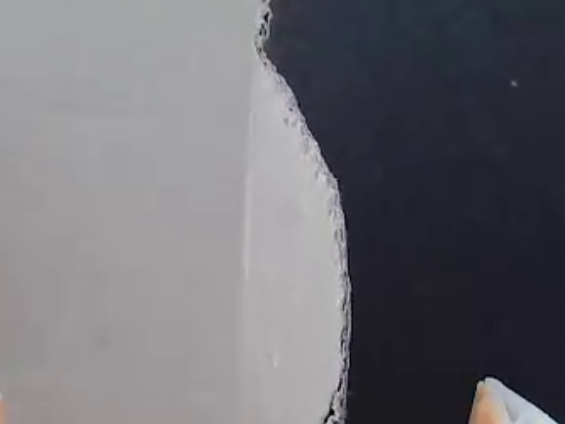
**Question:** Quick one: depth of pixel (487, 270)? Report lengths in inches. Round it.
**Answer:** 11 inches.

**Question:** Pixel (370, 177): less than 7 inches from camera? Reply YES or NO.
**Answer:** NO.

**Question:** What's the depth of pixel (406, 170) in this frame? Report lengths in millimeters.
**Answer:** 285 millimeters.

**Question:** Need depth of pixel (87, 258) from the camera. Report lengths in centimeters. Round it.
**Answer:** 19 centimeters.

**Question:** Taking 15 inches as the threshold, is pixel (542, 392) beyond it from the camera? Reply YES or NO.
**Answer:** NO.

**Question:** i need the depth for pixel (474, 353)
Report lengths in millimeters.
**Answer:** 270 millimeters.

